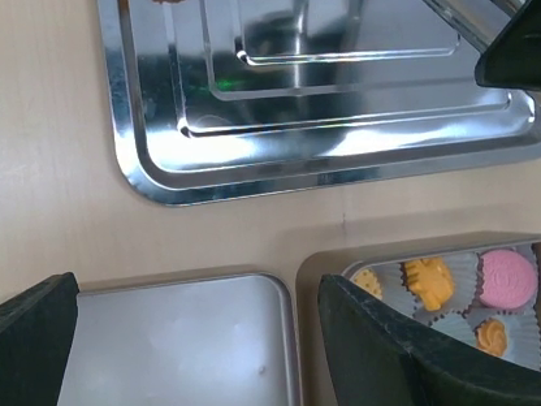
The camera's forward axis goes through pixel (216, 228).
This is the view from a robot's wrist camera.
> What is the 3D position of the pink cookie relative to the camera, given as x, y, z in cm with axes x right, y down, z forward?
[21.2, 3.5, 36.5]
